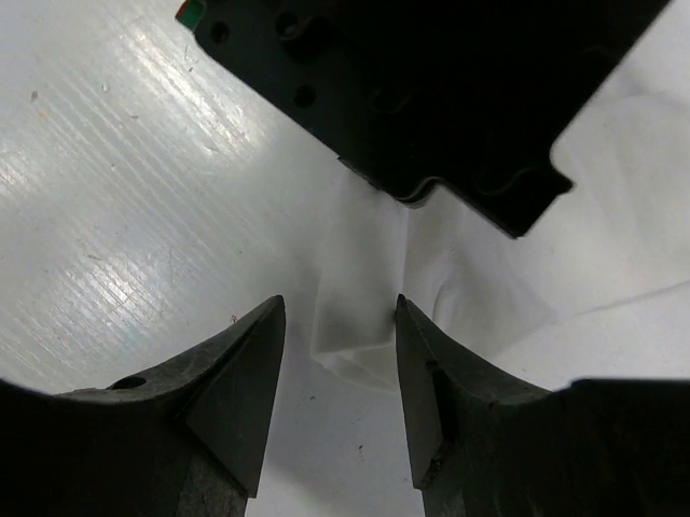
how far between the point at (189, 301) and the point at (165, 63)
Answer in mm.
Just about 92 mm.
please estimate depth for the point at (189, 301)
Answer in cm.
Looks like 16.2 cm.
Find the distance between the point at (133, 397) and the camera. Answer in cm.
About 6.3 cm.
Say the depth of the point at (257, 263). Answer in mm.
Roughly 168 mm from the viewpoint.
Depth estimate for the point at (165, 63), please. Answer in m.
It's 0.162 m away.
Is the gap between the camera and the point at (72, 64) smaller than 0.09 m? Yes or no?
No
